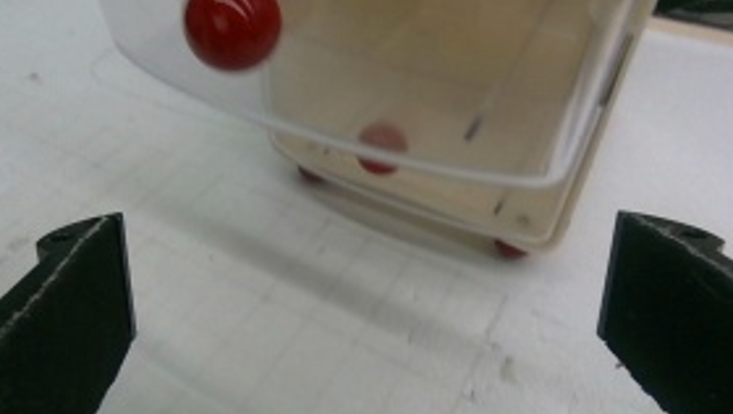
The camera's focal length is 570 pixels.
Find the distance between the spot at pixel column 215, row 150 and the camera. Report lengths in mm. 275
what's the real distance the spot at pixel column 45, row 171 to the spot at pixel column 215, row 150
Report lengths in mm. 82
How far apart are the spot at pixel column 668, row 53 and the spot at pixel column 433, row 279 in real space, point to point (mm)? 244
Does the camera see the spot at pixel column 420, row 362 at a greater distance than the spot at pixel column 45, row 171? No
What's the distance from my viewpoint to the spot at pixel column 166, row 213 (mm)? 241
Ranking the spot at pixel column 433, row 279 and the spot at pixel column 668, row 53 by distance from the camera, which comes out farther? spot at pixel column 668, row 53
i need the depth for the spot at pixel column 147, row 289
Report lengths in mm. 210
